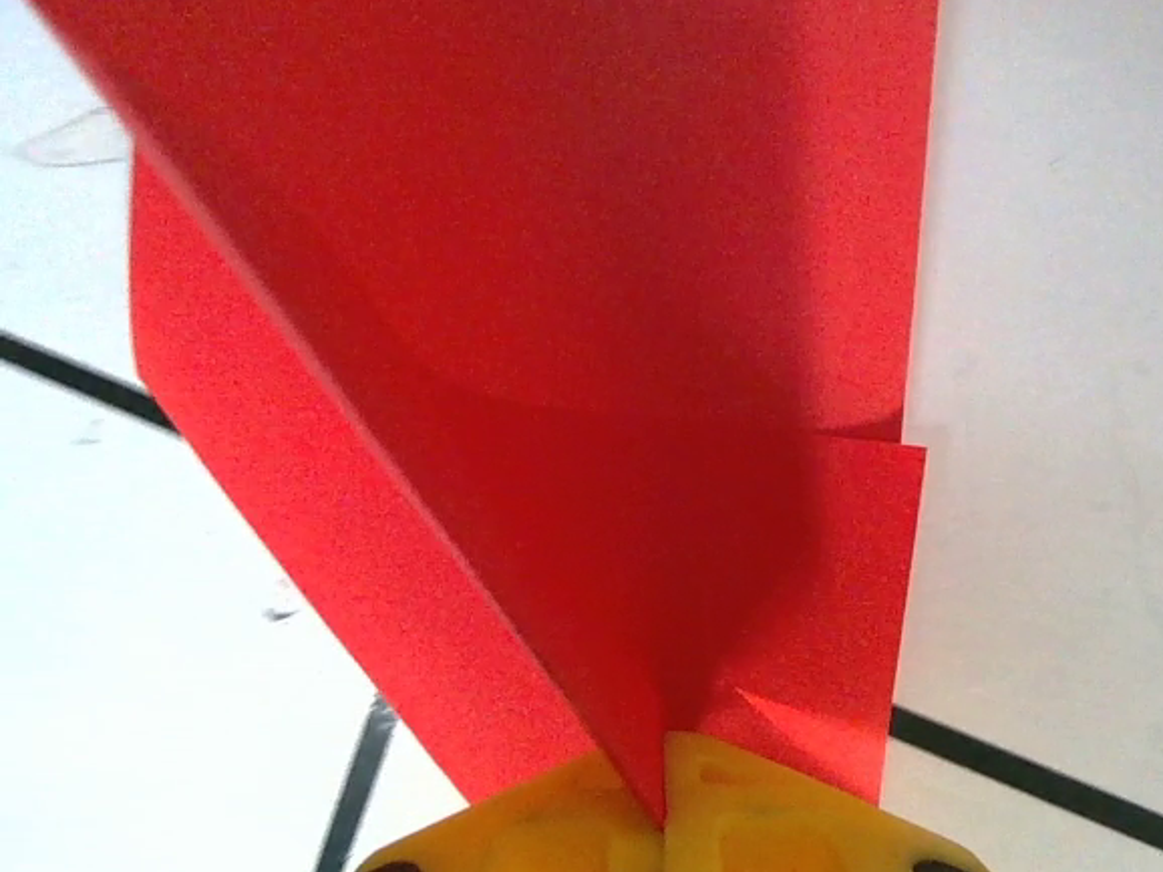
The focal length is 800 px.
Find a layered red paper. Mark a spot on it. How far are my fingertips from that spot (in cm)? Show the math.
Where the fingertips would meet: at (660, 779), depth ~ 9.3 cm
Layered red paper: at (520, 291), depth ~ 9.2 cm
Ahead = object depth - fingertip depth = 9.2 - 9.3 = -0.1 cm
Right of the fingertips ~ -1.6 cm
Down from the fingertips ~ -5.7 cm
Straight-line distance = sqrt(ahead**2 + right**2 + down**2) = sqrt((-0.1)**2 + (-1.6)**2 + (-5.7)**2) = 5.9 cm
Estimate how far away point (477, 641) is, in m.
0.098
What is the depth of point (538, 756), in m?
0.097
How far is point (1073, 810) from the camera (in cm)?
9.2
